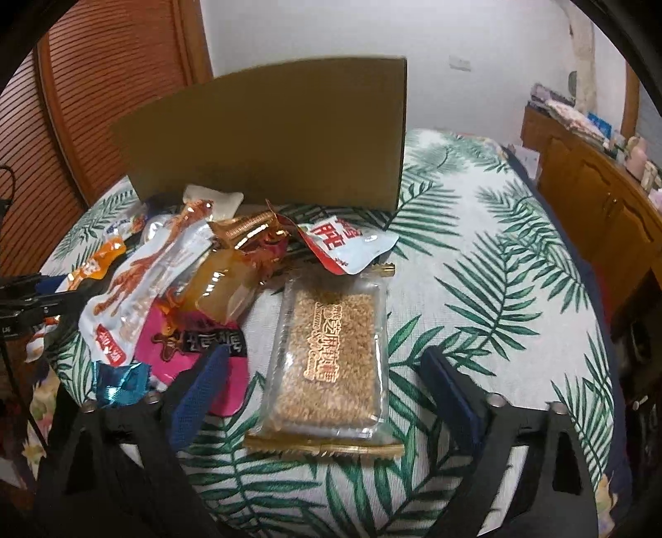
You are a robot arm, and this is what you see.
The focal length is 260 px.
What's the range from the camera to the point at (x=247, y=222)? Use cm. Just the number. 17.0
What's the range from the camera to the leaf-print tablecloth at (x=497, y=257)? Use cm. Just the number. 15.9
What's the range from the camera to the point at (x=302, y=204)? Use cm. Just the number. 21.4
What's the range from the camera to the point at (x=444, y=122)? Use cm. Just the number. 159.3
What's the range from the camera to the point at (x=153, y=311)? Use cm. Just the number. 13.5
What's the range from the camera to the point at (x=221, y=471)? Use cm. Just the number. 8.5
